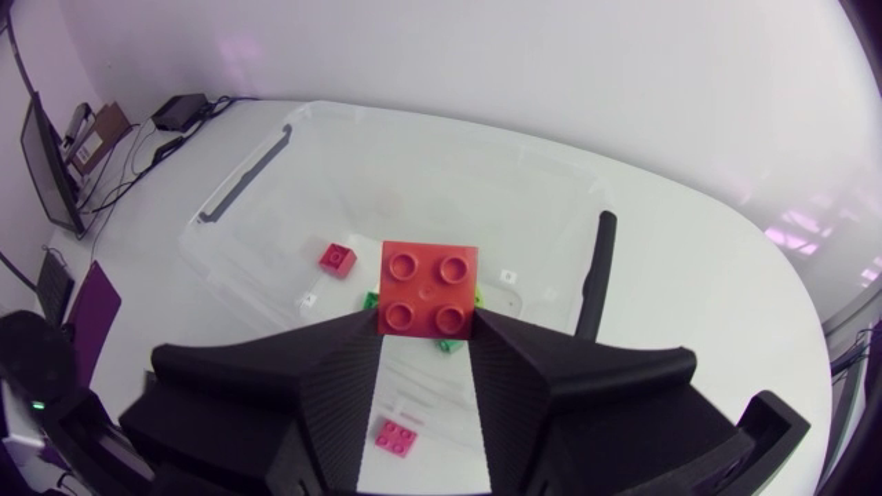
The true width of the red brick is 1.2 inches.
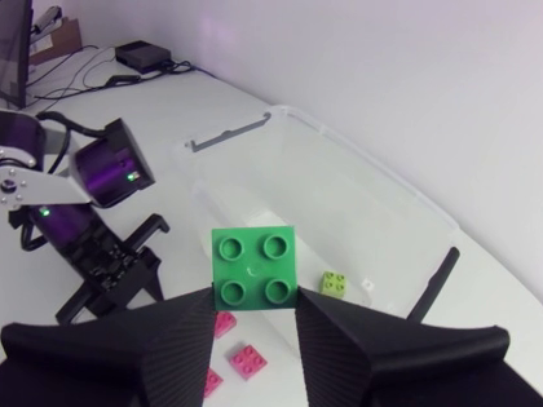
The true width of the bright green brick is 1.1 inches.
